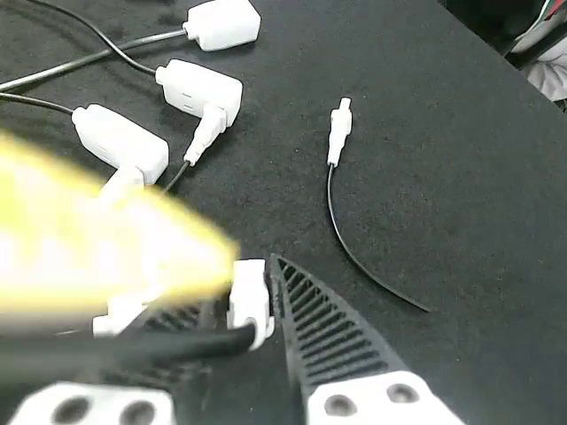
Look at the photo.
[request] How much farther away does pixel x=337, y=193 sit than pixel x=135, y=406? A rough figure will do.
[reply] Approximately 21cm.
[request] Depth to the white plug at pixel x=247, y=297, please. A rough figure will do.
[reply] Approximately 12cm.
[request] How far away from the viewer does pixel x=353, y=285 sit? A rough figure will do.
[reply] Approximately 25cm.
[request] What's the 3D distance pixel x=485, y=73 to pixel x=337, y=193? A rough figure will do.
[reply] Approximately 22cm.
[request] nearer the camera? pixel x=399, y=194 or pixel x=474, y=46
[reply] Pixel x=399, y=194.
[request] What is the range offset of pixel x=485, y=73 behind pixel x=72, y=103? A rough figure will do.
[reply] Approximately 12cm.
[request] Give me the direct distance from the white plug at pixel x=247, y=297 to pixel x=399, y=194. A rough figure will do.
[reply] Approximately 20cm.
